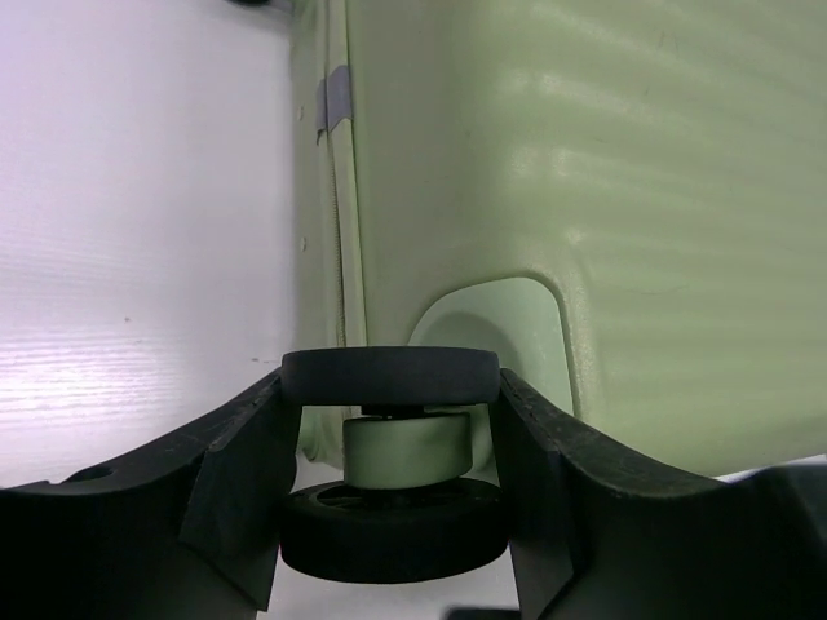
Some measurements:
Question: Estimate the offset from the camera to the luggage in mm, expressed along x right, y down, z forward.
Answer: 60, -49, 192

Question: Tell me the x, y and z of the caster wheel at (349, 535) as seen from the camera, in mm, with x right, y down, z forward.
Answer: -13, 42, 97

